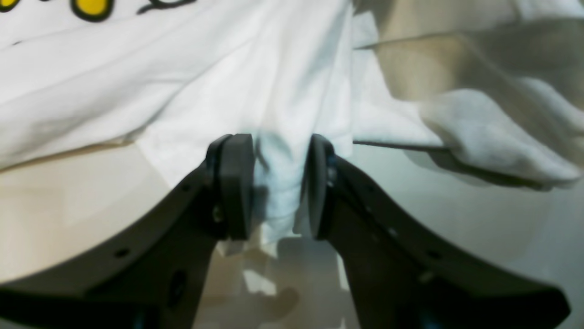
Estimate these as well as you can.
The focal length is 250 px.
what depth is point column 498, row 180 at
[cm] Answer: approx. 14.9 centimeters
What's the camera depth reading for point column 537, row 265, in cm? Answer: approx. 15.0 centimeters
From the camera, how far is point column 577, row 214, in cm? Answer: approx. 15.4 centimeters
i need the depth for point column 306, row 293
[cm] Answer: approx. 12.7 centimeters
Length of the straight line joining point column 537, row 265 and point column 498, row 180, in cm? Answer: approx. 5.8 centimeters
